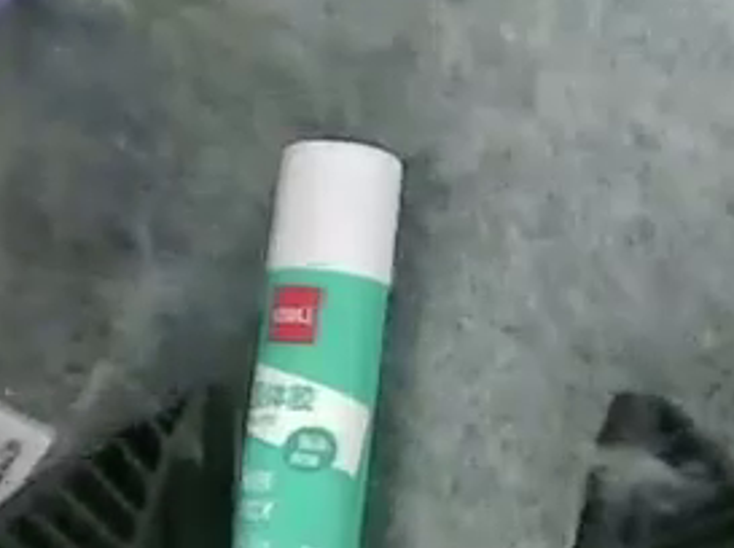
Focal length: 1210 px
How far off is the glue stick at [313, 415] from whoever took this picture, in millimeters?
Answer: 181 millimeters.
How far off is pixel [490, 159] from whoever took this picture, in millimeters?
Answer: 203 millimeters.
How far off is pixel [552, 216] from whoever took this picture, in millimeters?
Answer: 199 millimeters.
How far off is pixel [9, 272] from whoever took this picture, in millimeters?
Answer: 214 millimeters.
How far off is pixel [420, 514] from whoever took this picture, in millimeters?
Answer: 192 millimeters.
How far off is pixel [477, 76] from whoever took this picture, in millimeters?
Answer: 207 millimeters.
